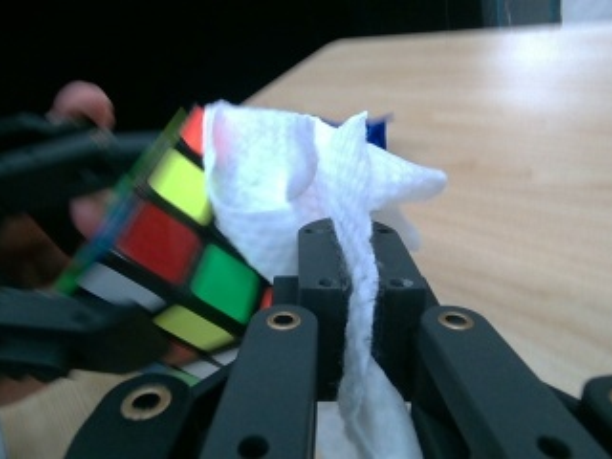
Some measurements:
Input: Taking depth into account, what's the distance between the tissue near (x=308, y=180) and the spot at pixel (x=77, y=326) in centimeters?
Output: 6.3 cm
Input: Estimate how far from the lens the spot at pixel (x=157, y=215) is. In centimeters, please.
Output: 10.5 cm
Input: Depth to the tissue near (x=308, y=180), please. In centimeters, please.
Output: 10.9 cm
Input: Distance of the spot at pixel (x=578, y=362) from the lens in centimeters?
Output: 18.0 cm
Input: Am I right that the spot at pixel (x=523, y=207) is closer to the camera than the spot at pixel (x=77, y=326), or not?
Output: no
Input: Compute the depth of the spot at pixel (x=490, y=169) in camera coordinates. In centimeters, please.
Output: 29.9 cm
